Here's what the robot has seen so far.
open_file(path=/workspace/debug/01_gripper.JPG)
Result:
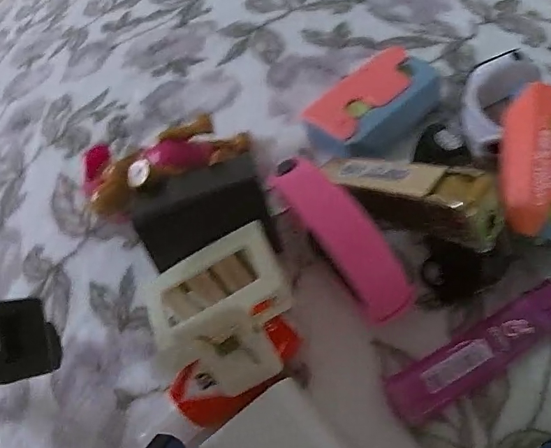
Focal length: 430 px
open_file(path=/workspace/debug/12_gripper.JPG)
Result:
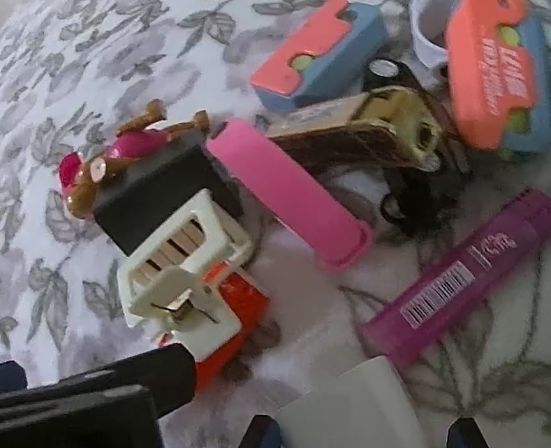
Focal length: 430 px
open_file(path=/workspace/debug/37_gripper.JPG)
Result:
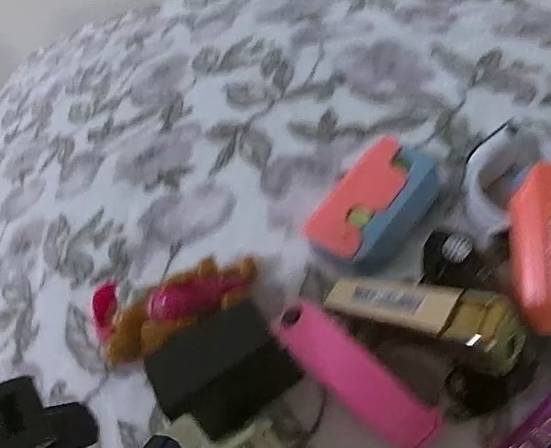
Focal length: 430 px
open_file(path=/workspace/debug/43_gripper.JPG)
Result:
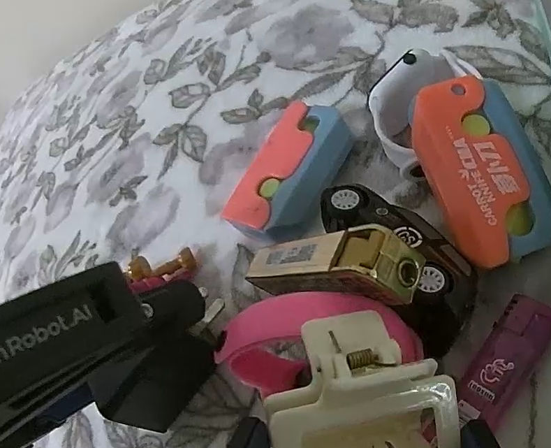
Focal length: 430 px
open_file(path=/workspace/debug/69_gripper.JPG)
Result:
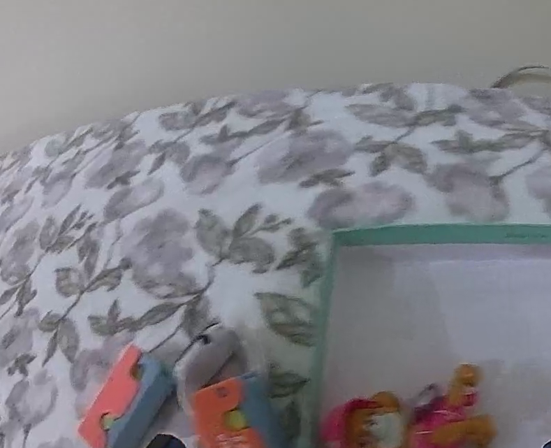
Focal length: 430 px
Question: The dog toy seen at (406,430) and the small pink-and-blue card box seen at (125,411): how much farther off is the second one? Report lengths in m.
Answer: Depth difference is 0.066 meters.

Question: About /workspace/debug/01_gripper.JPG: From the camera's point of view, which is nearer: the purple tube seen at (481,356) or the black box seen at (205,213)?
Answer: The purple tube is in front.

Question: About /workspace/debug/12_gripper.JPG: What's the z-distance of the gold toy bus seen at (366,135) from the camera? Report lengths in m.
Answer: 0.125 meters from the camera.

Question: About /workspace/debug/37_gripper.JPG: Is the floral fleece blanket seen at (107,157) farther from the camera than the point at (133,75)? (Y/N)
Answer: N.

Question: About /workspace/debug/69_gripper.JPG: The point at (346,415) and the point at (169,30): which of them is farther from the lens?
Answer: That's the point at (169,30).

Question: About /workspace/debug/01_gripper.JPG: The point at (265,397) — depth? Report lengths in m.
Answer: Roughly 0.131 meters.

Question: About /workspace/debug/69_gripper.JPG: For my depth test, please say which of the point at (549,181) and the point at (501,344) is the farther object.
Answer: The point at (549,181) is further away.

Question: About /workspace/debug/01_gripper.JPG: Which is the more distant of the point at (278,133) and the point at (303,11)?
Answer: The point at (303,11) is more distant.

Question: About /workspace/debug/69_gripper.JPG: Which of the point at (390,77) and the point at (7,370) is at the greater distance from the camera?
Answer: The more distant is the point at (390,77).

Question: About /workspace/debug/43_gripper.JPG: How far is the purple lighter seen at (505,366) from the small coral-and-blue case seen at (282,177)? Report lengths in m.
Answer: About 0.122 meters apart.

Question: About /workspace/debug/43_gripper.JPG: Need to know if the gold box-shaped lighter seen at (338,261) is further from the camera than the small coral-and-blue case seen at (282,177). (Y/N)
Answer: N.

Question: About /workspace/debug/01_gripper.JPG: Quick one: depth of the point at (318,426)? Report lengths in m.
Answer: Roughly 0.125 meters.

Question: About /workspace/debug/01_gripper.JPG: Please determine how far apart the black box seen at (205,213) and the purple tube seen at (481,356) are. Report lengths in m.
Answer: Best guess: 0.113 meters.

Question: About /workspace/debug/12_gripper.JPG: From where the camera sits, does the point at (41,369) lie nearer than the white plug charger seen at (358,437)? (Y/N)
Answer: N.

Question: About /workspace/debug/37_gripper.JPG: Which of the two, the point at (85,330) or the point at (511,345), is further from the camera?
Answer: The point at (85,330), by depth.

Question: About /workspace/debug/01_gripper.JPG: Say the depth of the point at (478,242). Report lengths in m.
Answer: 0.125 meters, roughly.

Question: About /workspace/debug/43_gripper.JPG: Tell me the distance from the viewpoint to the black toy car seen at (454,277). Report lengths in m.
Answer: Around 0.125 meters.

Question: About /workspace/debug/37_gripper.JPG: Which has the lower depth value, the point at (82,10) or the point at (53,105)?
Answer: Should be the point at (53,105).

